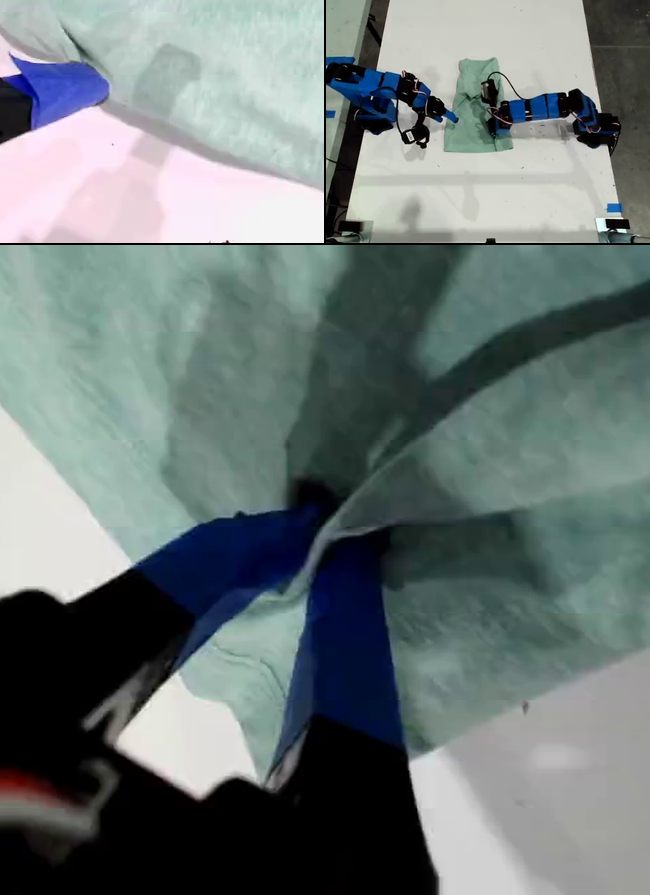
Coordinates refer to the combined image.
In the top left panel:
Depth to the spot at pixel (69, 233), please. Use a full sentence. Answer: In camera coordinates, the spot at pixel (69, 233) has a depth of 159 mm.
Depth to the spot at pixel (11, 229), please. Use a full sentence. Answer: In camera coordinates, the spot at pixel (11, 229) has a depth of 168 mm.
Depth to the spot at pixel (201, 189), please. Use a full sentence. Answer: In camera coordinates, the spot at pixel (201, 189) has a depth of 147 mm.
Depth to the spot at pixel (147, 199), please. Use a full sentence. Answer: In camera coordinates, the spot at pixel (147, 199) has a depth of 153 mm.
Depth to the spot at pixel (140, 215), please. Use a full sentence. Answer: In camera coordinates, the spot at pixel (140, 215) has a depth of 152 mm.
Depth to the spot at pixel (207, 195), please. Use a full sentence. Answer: In camera coordinates, the spot at pixel (207, 195) has a depth of 146 mm.
